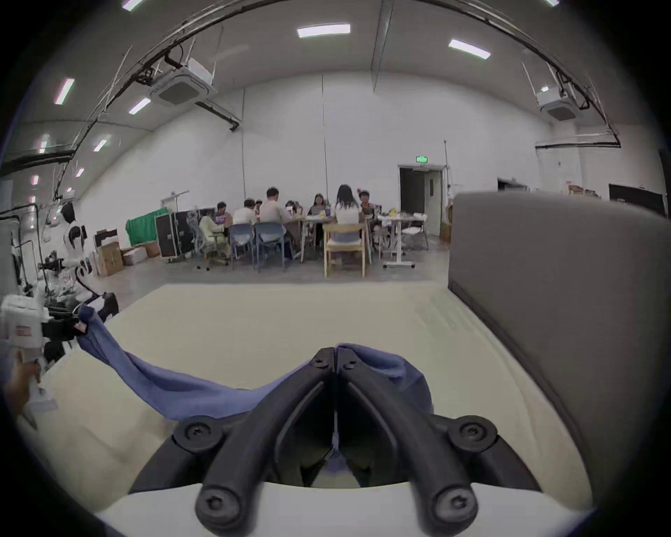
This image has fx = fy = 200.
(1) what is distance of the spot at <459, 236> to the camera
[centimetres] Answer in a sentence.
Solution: The range from the camera to the spot at <459, 236> is 85.4 cm.
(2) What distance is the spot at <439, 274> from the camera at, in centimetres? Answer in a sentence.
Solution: The spot at <439, 274> lies at roughly 258.7 cm from the camera.
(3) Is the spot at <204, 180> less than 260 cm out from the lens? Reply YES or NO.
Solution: NO
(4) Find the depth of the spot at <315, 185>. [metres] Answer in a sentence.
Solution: The z-distance from the camera to the spot at <315, 185> is 5.408 m.
